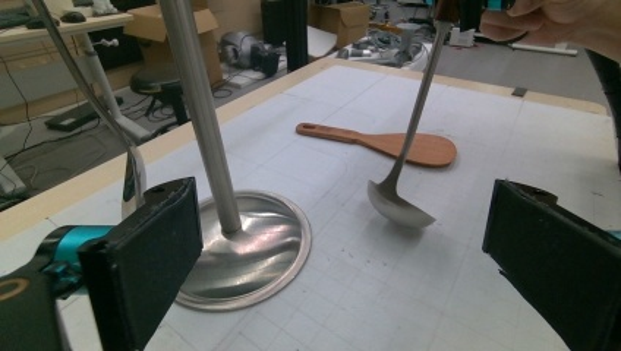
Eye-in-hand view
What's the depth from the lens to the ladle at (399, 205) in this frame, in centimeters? 30.0 centimeters.
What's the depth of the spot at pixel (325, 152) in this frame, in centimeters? 42.9 centimeters.
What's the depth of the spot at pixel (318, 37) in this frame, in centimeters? 264.2 centimeters.
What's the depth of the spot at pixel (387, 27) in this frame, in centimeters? 317.2 centimeters.
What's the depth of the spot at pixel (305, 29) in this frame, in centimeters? 148.3 centimeters.
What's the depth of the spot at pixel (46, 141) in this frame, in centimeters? 177.1 centimeters.
